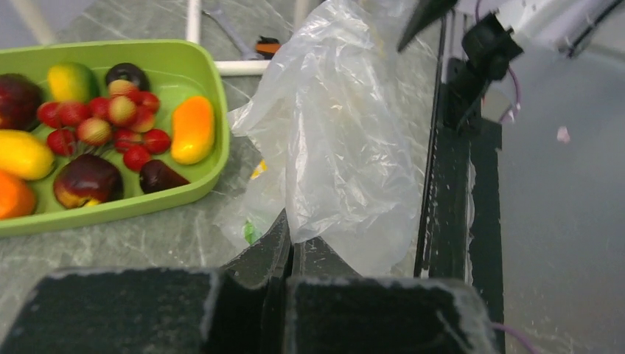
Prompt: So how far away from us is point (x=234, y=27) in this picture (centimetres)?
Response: 64.9

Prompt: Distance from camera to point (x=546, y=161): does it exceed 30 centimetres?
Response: yes

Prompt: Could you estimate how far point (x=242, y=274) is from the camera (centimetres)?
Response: 7.5

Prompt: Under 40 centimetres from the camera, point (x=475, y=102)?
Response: no

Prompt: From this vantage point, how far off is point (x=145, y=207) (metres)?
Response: 0.391

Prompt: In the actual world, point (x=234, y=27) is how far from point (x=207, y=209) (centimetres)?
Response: 40.5

